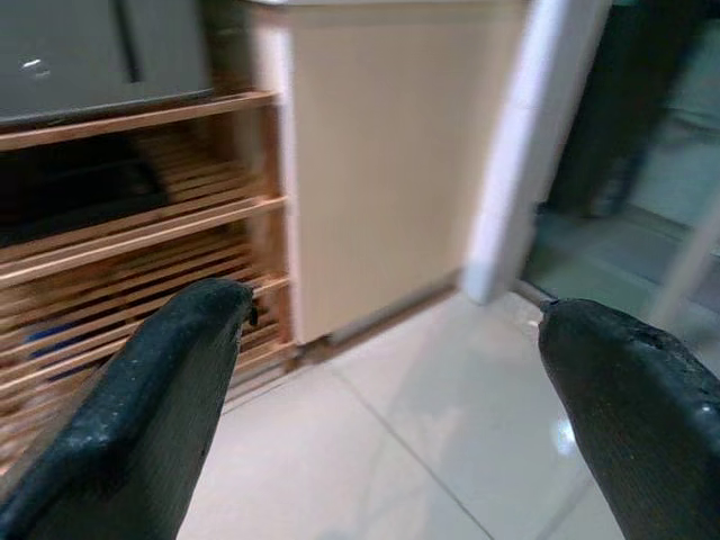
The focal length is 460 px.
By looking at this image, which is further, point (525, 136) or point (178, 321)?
point (525, 136)

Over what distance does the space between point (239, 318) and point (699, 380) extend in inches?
3.11

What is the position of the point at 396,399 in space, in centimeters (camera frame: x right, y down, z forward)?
(8.1, 28.8, 96.0)

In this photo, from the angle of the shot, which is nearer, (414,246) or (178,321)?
(178,321)

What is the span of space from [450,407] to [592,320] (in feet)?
3.002

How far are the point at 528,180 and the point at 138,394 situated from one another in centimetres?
109.3

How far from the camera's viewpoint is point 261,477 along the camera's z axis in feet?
2.779

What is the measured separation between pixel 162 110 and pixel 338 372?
64.1 cm

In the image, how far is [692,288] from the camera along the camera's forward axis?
3.121 feet

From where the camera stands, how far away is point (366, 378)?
100.6cm

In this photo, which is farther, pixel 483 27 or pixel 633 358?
pixel 483 27

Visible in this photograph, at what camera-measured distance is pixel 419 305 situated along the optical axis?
1.124 meters

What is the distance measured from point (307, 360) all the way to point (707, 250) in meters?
0.860

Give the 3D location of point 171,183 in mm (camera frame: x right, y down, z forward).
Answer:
(-336, -143, 818)

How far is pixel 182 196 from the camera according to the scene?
31.46 inches

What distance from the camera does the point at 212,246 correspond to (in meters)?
0.893

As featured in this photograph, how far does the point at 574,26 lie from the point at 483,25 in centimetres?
19.0

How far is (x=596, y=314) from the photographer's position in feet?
0.276

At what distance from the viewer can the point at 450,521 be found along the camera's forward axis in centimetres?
78.8

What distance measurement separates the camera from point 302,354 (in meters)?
1.045

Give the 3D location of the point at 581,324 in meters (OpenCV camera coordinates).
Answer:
(0.042, 0.012, 0.085)
